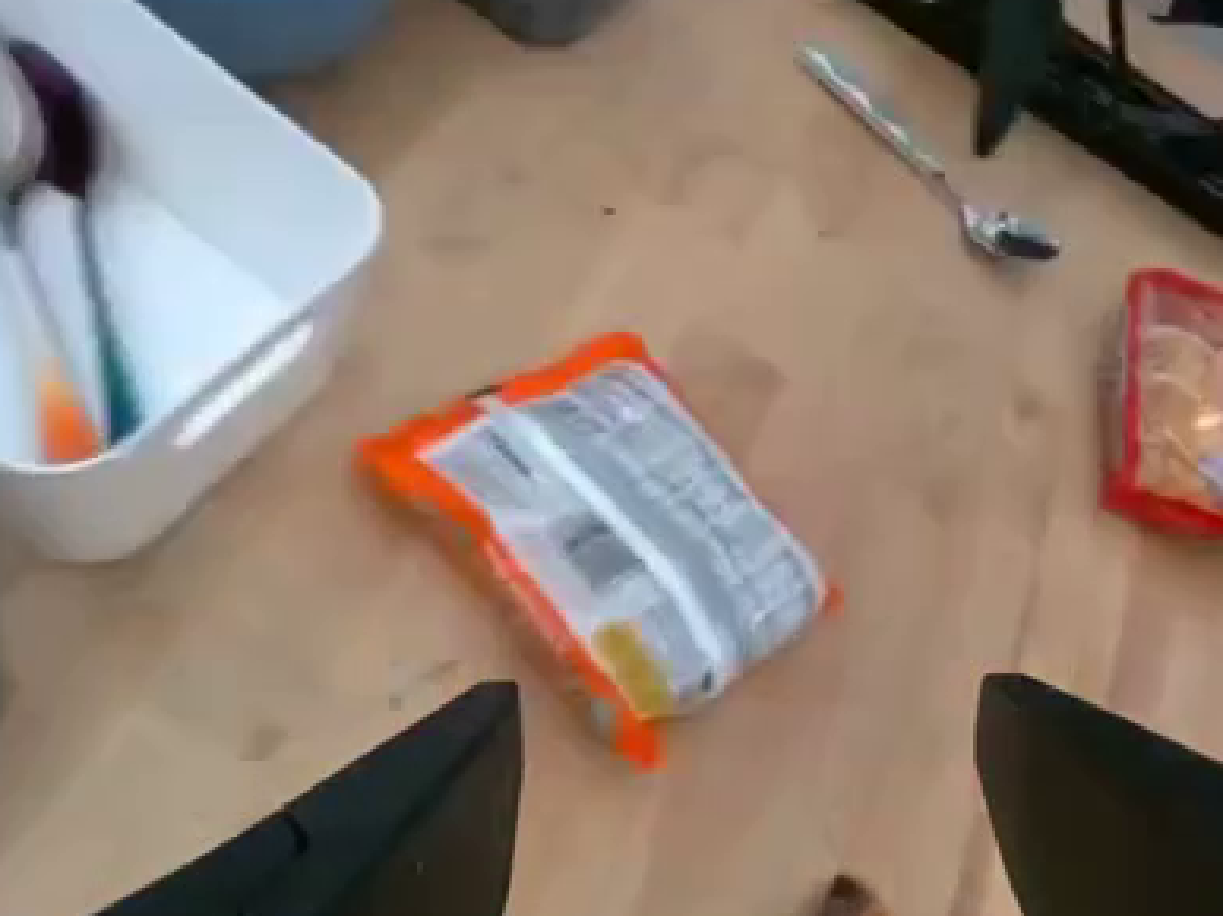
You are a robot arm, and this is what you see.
[request] Report the longest visible dimension of the orange ramen packet at (567, 469).
Options: 138mm | 259mm
[reply] 138mm
[request] Depth reading at the orange ramen packet at (567, 469)?
Options: 165mm | 777mm | 358mm | 1687mm
[reply] 358mm
